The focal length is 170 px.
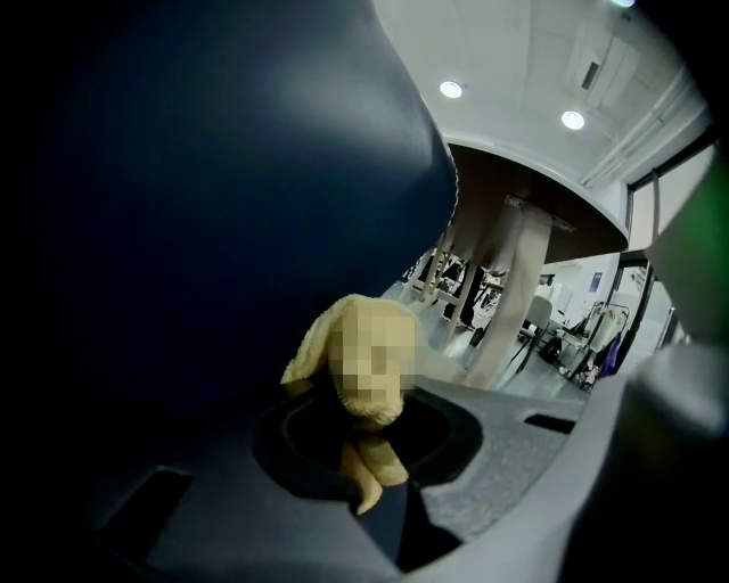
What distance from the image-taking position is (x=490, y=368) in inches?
8.63

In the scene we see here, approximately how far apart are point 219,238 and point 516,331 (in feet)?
1.105

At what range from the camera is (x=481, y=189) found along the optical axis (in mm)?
237

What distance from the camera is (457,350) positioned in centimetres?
155.6

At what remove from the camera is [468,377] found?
237mm

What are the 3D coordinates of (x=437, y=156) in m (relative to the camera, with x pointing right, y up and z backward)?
(0.066, 0.117, -0.122)

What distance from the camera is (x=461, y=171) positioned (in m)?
0.218

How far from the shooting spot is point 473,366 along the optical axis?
0.234 m

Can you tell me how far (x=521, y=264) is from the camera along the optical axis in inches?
7.50

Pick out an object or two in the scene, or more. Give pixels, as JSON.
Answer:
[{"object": "cloth", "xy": [355, 362]}]

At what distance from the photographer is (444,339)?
45.69 inches

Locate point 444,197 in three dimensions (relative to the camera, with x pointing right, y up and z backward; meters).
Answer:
(0.076, 0.085, -0.140)

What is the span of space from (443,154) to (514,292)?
0.203m
